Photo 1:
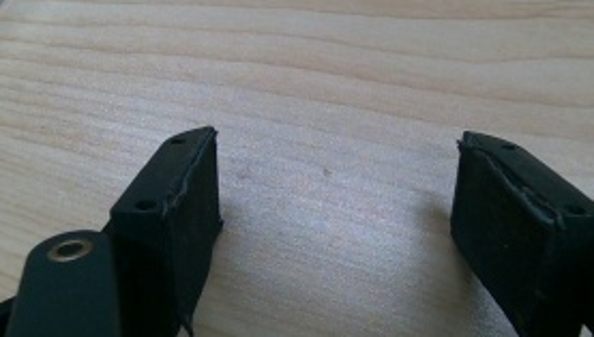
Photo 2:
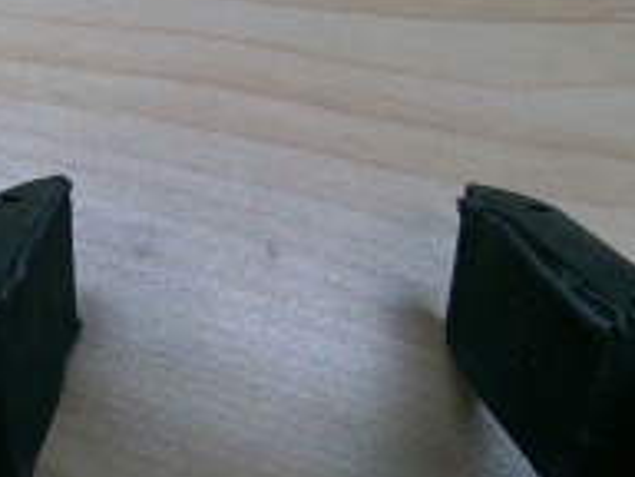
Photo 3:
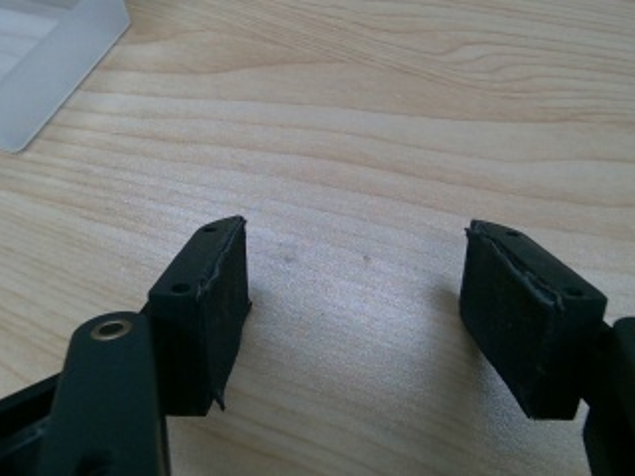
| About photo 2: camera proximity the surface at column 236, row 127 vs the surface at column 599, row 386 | The surface at column 599, row 386 |
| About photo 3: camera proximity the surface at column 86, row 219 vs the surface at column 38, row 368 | The surface at column 38, row 368 |
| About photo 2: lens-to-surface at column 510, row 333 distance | 8.7 cm |
